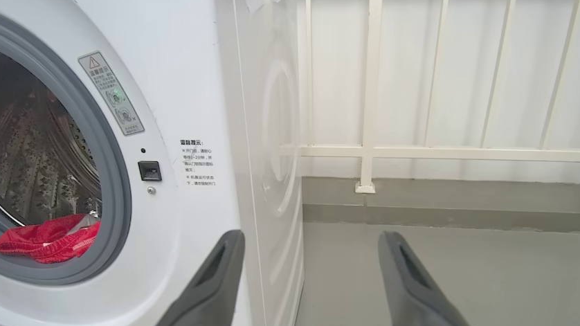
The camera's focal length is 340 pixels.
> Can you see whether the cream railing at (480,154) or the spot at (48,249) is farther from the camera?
the cream railing at (480,154)
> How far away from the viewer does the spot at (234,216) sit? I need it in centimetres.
35.3 cm
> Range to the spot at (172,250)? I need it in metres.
0.388 m
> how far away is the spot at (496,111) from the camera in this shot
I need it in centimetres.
126.4 cm
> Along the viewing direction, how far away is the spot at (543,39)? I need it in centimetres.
118.0 cm
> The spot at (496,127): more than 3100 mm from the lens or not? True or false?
false
